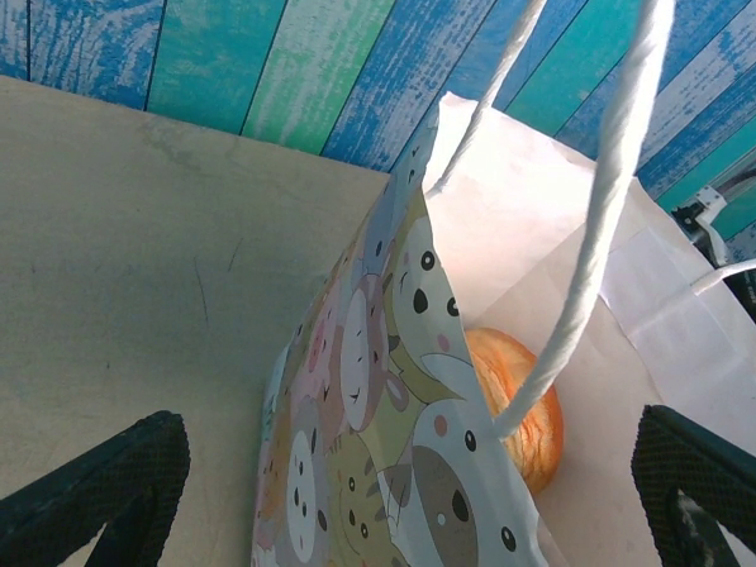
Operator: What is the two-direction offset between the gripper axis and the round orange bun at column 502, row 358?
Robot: right: 4.8 cm / down: 8.7 cm
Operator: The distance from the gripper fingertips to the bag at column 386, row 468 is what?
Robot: 5.5 cm
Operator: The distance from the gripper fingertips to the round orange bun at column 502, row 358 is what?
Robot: 16.9 cm
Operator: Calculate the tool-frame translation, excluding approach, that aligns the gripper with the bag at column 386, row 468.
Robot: left: 0.7 cm / down: 4.5 cm
